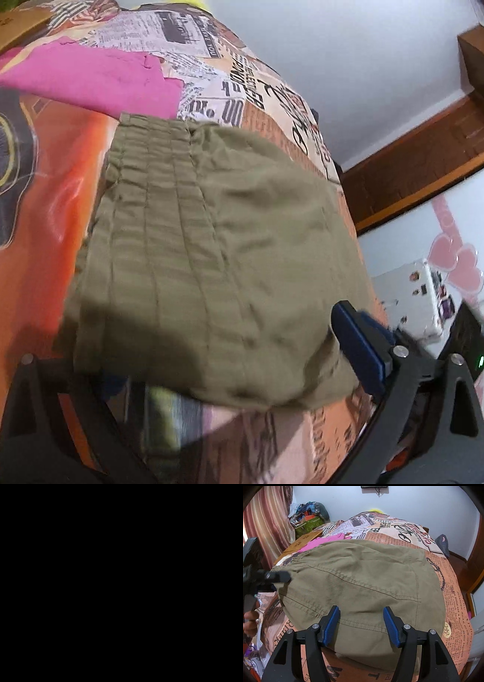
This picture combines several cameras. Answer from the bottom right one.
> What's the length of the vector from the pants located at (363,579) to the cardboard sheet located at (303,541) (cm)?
About 84.8 cm
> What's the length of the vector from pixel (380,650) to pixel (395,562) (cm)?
About 17.3 cm
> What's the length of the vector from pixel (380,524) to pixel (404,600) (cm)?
About 60.0 cm
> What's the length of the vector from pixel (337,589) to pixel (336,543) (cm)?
About 11.8 cm
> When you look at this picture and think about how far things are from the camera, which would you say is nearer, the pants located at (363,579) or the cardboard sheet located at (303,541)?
The pants
